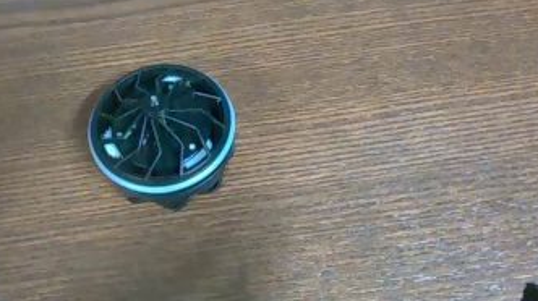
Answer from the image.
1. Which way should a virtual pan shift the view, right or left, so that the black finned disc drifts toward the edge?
right
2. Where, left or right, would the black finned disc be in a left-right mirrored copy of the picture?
right
